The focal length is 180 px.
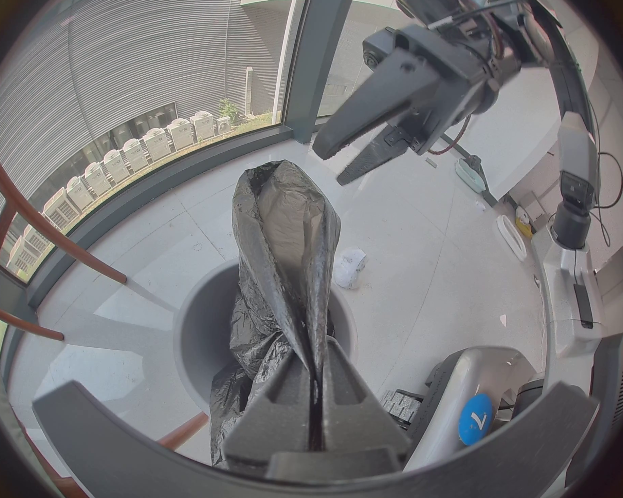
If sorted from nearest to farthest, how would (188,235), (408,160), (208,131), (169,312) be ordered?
(169,312)
(188,235)
(208,131)
(408,160)

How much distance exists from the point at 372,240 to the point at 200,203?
24.62 inches

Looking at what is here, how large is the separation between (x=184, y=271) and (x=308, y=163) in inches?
26.16

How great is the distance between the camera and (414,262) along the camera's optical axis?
2.043 ft

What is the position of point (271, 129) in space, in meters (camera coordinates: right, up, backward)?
(-0.205, 0.614, -0.785)

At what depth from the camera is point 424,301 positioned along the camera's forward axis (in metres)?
0.548

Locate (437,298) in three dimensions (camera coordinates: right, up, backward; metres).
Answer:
(0.472, -0.185, -0.568)

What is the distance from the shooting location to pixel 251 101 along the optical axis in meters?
0.614

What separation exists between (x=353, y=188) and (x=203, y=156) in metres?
0.647

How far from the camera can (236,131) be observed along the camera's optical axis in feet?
2.234

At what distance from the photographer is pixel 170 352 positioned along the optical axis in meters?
0.316

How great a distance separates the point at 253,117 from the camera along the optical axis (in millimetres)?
691

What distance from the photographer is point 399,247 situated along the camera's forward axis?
64.1 centimetres

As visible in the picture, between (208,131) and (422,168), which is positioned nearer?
(208,131)

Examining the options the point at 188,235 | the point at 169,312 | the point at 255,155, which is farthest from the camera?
the point at 255,155

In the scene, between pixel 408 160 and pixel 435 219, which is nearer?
pixel 435 219

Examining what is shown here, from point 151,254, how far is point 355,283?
62.3 centimetres

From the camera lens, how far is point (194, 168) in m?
0.564

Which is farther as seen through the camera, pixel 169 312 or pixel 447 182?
pixel 447 182

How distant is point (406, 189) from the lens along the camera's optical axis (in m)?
0.873

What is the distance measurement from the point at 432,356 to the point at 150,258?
92.9cm

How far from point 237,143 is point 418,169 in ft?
3.824

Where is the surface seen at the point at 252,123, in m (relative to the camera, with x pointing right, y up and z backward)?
(-0.281, 0.602, -0.711)
